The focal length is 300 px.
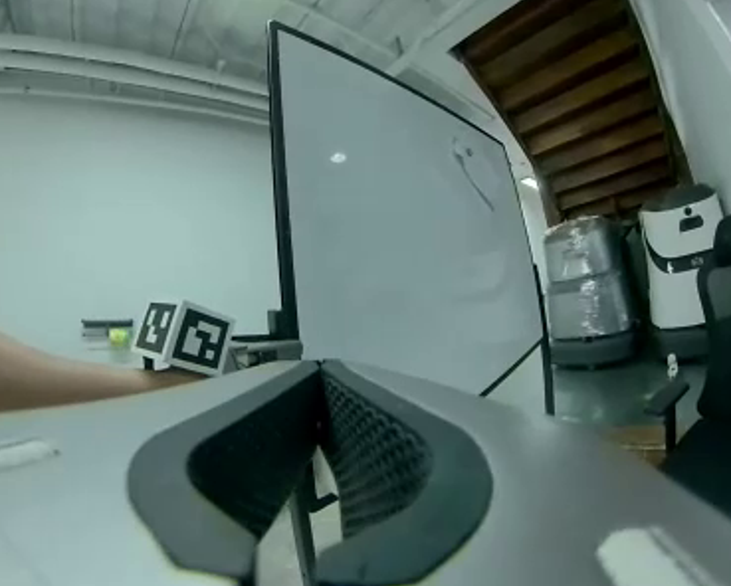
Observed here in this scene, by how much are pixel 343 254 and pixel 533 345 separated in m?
0.93

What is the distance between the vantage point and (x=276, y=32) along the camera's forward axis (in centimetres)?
42.1

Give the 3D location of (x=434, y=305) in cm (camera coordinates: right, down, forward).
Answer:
(15.2, 3.0, 67.0)

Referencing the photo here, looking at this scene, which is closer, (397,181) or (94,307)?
(397,181)

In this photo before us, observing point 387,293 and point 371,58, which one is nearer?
point 387,293

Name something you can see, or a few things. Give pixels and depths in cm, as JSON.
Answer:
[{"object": "white panel", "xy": [399, 228], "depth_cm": 61.1}]

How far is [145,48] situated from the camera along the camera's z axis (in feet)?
3.90

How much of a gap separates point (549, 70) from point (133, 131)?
299.3cm

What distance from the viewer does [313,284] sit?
455 millimetres

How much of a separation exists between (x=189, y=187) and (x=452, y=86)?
2128 millimetres

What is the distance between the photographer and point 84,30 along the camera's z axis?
2.810 ft

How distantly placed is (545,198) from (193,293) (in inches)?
119.03

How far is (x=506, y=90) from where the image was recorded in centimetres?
186.1

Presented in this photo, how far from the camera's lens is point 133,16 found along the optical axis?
925 mm

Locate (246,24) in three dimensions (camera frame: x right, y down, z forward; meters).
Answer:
(-0.704, -1.633, 1.267)

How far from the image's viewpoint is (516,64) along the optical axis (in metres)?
1.60

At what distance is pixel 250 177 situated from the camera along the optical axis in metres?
2.00

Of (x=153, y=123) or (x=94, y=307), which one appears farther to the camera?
(x=153, y=123)
